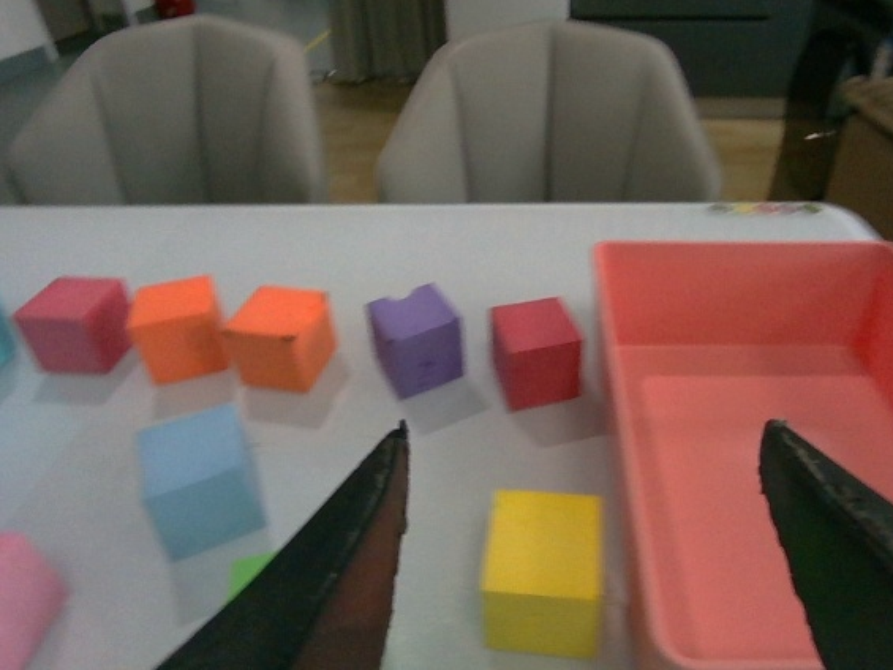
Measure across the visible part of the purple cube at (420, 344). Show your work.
Physical span ≈ 7.6 cm
Edges: (406, 299), (434, 388)
Span in the image = √((434 − 406)² + (388 − 299)²) = 93 px
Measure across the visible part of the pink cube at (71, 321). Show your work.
Physical span ≈ 8.2 cm
Edges: (71, 277), (71, 372)
Span in the image = 372 − 277 = 95 px
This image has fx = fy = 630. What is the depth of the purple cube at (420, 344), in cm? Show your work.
Depth = focal length × physical span ÷ span in the image = 630 × 7.6 ÷ 93 = 51.5 cm
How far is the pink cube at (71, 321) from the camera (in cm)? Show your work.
Depth = focal length × physical span ÷ span in the image = 630 × 8.2 ÷ 95 = 54.4 cm
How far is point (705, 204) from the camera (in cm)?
79.2
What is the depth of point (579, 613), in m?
0.31
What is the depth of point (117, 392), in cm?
51.8
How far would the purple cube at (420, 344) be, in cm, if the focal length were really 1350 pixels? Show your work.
Depth = focal length × physical span ÷ span in the image = 1350 × 7.6 ÷ 93 = 110.3 cm
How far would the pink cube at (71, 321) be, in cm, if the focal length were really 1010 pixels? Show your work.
Depth = focal length × physical span ÷ span in the image = 1010 × 8.2 ÷ 95 = 87.2 cm
